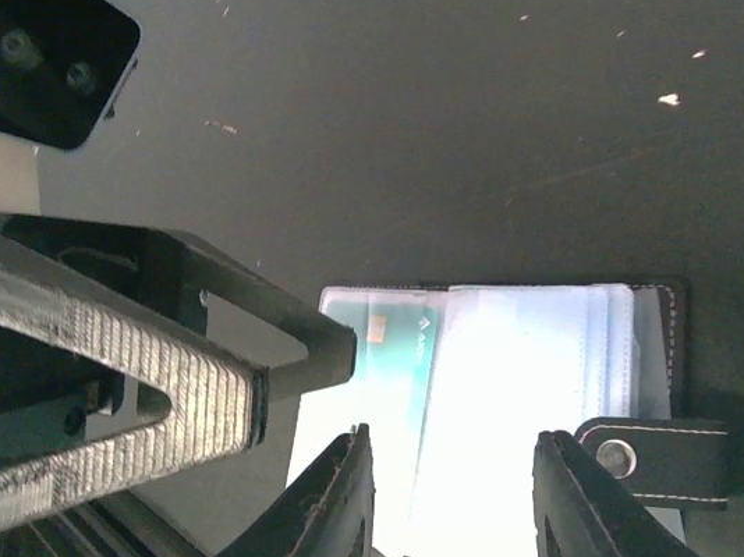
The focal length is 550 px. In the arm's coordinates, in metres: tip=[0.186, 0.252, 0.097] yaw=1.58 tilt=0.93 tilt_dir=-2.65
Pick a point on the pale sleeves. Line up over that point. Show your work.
Pale sleeves: pixel (555, 369)
Spot straight below the gripper: (606, 462)
Gap right in the picture ≈ -0.010 m
Gap up in the picture ≈ 0.027 m
Picture right, in the arm's axes = (cos(yaw), sin(yaw)) = (cos(1.58), sin(1.58)) = (-0.009, 1.000)
Picture up, in the arm's axes = (-sin(yaw), cos(yaw)) = (-1.000, -0.009)
Move = gap right · picture right + gap up · picture up = -0.010 · (-0.009, 1.000) + 0.027 · (-1.000, -0.009) = (-0.027, -0.010) m
Target = tip + move = (0.186, 0.252) + (-0.027, -0.010) = (0.159, 0.242) m
Distance to move = √((-0.027)² + (-0.010)²) = 0.029 m
Already lined up (within 0.02 m)? 0.029 ≥ 0.02, so no
